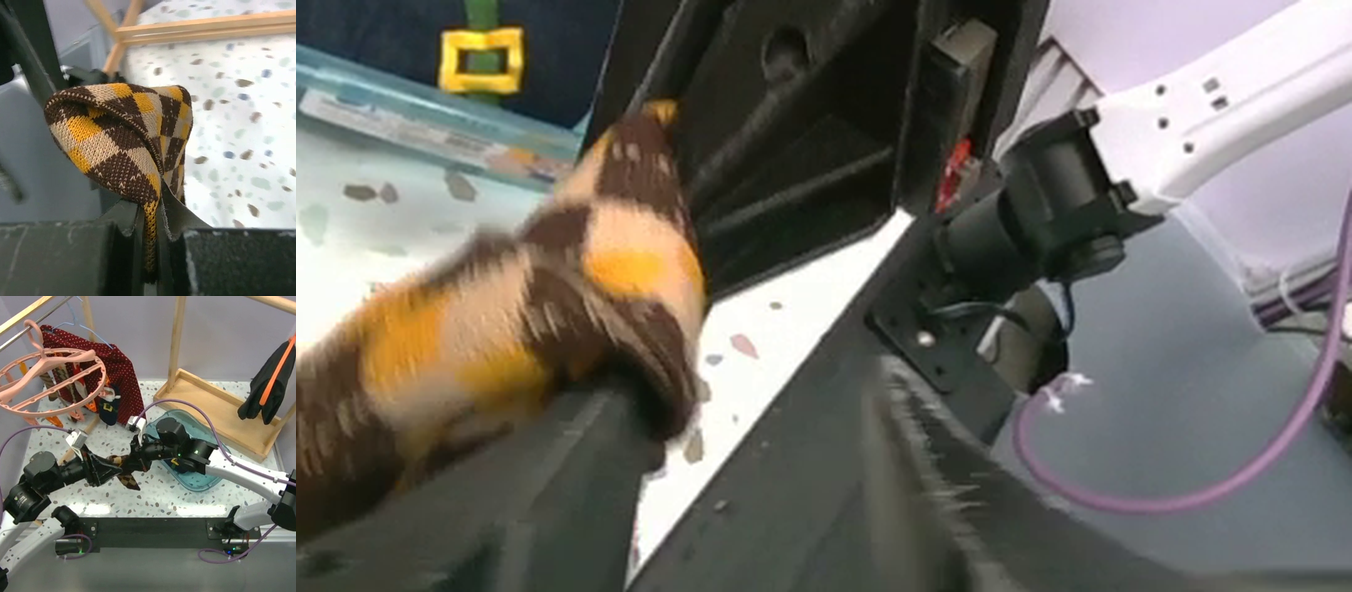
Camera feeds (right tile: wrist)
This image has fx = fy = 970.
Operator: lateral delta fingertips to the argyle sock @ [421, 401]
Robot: left by 46 millimetres
